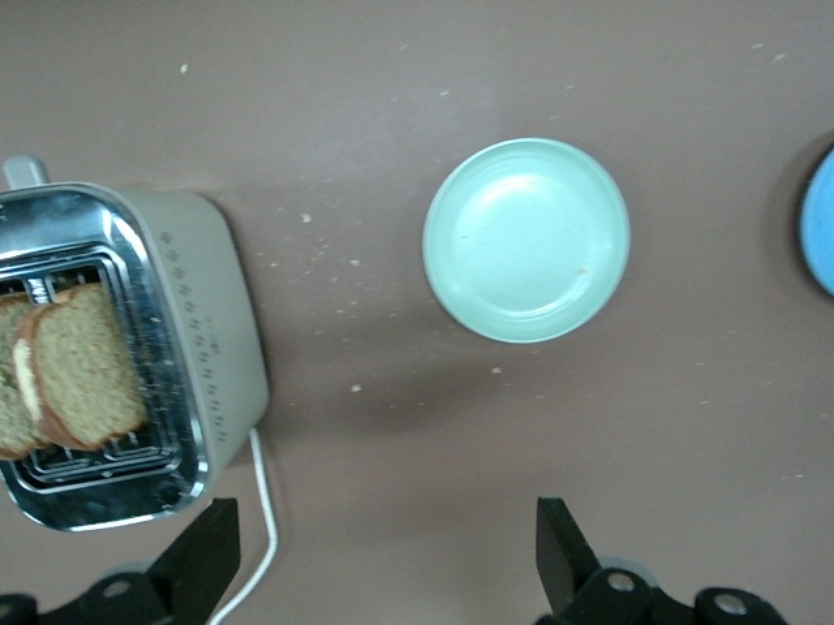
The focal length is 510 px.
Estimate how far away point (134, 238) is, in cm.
33.3
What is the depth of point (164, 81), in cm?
47.5
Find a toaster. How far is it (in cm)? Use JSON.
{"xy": [210, 327], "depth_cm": 40.1}
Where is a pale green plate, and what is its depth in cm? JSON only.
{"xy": [525, 241], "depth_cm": 51.0}
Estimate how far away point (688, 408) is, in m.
0.56
